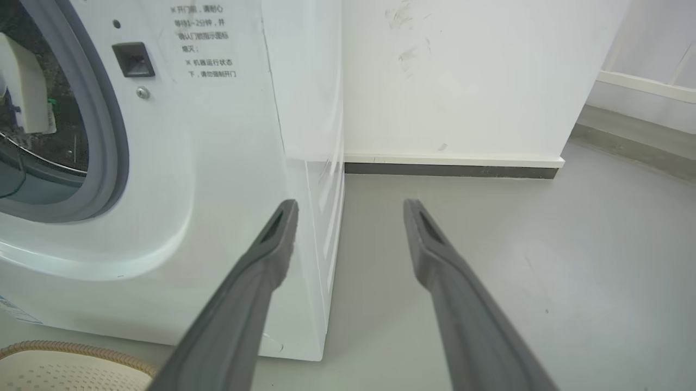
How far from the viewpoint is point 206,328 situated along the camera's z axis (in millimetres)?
61

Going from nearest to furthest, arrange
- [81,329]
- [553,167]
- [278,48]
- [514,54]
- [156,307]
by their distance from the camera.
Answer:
[278,48], [156,307], [81,329], [514,54], [553,167]

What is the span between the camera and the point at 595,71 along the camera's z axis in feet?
2.117

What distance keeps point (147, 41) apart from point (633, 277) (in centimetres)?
92.9

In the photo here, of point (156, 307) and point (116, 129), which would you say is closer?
point (116, 129)

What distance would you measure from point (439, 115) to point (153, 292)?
76.1cm

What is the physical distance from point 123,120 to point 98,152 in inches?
1.79

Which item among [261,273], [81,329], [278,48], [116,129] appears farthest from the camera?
[81,329]

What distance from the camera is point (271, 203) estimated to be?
224mm

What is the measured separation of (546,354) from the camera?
0.459 m

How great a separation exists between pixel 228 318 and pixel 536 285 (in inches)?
27.33

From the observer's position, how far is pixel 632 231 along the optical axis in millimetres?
679

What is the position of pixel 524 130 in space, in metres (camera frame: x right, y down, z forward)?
(0.517, -0.183, 0.762)

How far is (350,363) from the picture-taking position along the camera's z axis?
459mm

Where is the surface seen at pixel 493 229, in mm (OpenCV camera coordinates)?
(390, 98, 702)

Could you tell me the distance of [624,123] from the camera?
1.063 meters

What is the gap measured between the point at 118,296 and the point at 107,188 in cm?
19.3

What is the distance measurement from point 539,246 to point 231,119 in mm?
757

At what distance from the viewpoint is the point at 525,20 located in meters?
0.604

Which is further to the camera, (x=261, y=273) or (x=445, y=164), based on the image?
(x=445, y=164)

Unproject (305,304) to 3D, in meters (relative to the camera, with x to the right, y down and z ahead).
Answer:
(-0.049, 0.136, 0.326)

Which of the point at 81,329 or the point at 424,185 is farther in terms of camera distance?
the point at 424,185

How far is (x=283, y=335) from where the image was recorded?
1.263 feet
